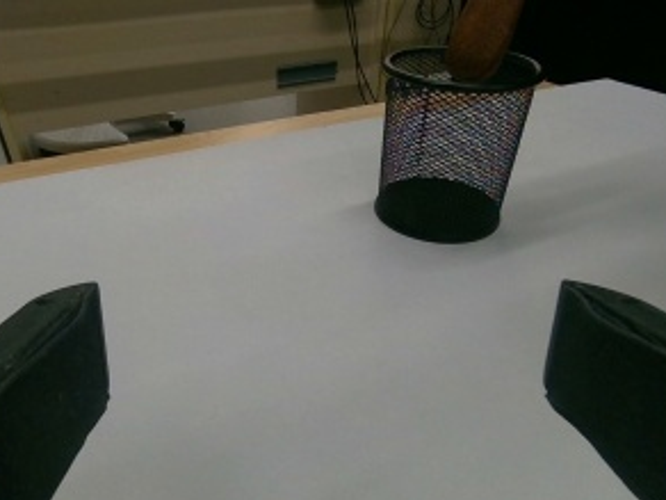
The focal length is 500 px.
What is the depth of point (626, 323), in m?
0.077
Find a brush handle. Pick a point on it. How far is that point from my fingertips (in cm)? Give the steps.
Where the fingertips would meet: at (316, 302), depth ≈ 11.2 cm
Brush handle: at (484, 28), depth ≈ 26.5 cm
Ahead = object depth - fingertip depth = 26.5 - 11.2 = 15.3 cm
Right of the fingertips ≈ 10.5 cm
Down from the fingertips ≈ -13.8 cm
Distance = √(ahead² + right² + down²) = √(15.3² + 10.5² + (-13.8)²) = 23.1 cm
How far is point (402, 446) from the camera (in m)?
0.189
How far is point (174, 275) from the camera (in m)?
0.283
